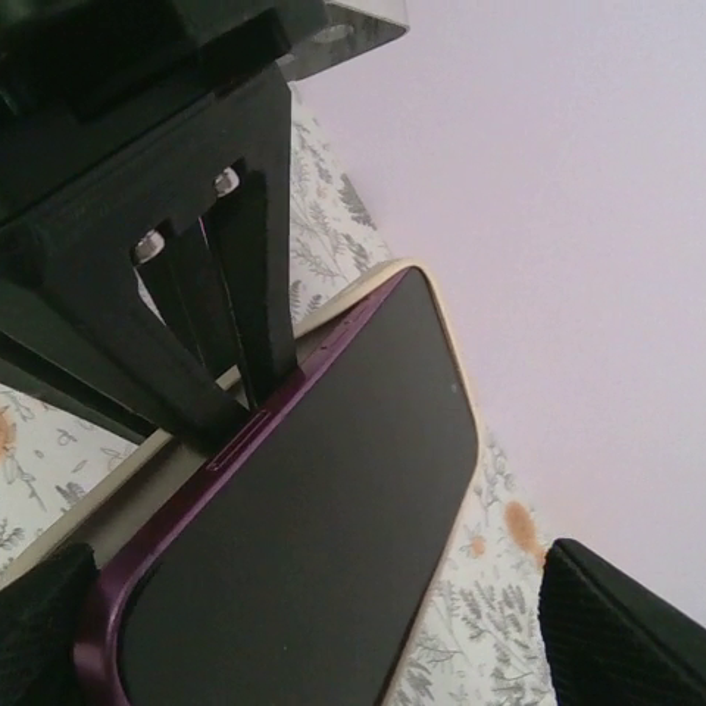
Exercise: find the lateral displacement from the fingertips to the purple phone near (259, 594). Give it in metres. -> Left: 0.011 metres.
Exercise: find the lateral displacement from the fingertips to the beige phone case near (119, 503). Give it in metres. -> Left: 0.033 metres.
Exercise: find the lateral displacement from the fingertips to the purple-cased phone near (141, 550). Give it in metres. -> Left: 0.026 metres.
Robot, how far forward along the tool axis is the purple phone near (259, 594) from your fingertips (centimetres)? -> 0.5 centimetres.
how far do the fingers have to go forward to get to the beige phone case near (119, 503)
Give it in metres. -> 0.008 metres.
